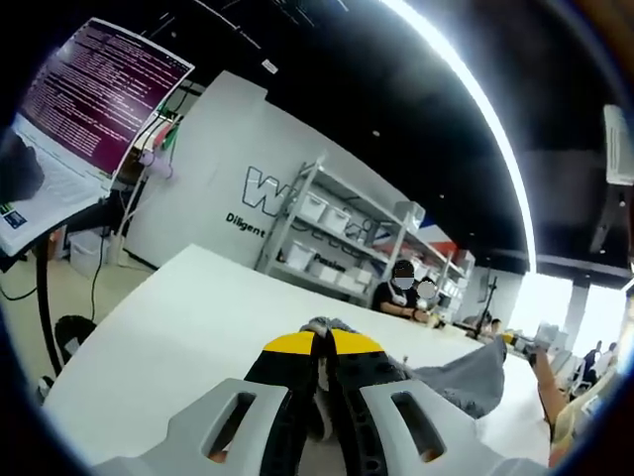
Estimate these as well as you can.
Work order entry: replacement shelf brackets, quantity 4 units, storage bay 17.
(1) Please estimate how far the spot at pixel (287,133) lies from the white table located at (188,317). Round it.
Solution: ~2.8 m
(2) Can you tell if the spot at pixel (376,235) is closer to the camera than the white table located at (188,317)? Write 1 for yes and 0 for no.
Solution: 0
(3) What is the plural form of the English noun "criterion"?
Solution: Criteria
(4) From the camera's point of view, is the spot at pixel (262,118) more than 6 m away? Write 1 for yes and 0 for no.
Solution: 0
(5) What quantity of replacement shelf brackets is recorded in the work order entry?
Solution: The work order entry records a quantity of 4 units.
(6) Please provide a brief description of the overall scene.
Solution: The photograph shows an indoor workspace viewed through a wide-angle lens, with a gripper positioned over a white table on which grey fabric lies. Metal shelves holding pale bins stand along a wall bearing lettering, and several people are visible in the background. A screen displaying text on a dark purple background appears at the left.
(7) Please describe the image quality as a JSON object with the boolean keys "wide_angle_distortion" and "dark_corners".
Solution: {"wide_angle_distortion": true, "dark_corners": true}
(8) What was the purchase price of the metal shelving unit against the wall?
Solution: The purchase price of the shelving unit cannot be determined from the photograph.
